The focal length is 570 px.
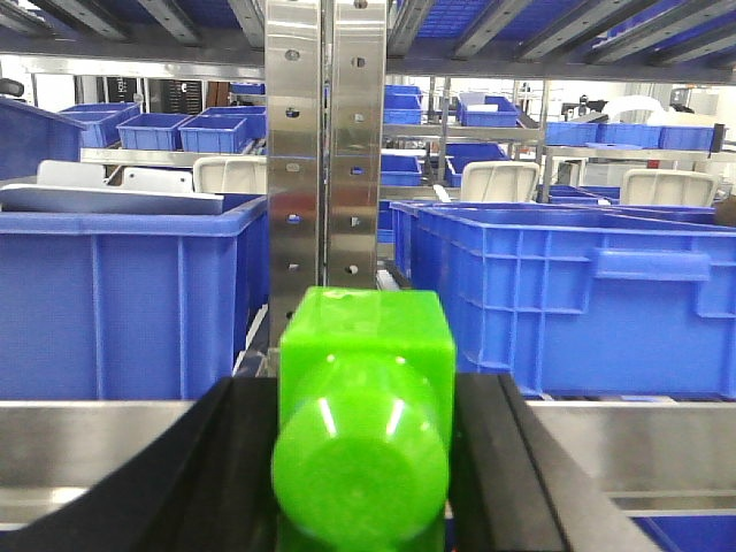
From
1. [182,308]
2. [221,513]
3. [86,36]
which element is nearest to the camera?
[221,513]

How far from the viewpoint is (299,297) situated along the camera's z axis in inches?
23.30

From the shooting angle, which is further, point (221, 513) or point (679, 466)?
point (679, 466)

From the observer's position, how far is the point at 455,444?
95 millimetres

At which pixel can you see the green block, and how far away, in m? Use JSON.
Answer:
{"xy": [362, 424], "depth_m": 0.083}

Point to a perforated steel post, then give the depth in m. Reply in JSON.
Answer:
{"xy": [309, 151], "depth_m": 0.543}

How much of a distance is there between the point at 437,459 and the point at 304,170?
468mm

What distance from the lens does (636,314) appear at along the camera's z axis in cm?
52.2

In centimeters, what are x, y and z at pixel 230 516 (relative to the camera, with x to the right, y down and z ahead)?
(-1.7, 3.7, 8.0)

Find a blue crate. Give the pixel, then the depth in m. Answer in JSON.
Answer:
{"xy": [127, 299], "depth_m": 0.450}

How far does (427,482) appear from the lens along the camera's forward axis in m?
0.084

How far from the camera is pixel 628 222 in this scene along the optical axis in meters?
0.843

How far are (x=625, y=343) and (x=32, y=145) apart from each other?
0.871 m

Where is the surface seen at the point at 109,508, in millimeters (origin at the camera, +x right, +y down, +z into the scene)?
(-30, 32, 71)

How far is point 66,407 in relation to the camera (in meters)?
0.455

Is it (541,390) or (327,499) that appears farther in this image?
(541,390)

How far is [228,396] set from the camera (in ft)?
0.342

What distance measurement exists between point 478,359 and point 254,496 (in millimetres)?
472

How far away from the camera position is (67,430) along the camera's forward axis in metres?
0.455

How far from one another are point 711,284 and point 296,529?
0.543 meters
